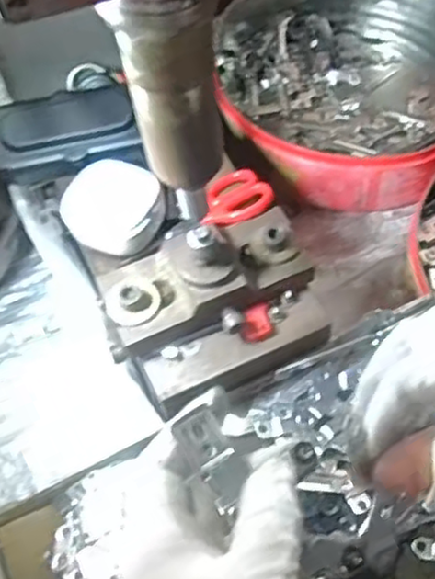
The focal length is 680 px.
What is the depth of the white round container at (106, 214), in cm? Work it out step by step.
Opposite edges: (58, 208), (166, 208)
True size ≈ 6.5 cm
Apparent size = 166 - 58 = 108 px
Depth = focal length * true size / apparent size = 680 * 6.5 / 108 = 40.9 cm
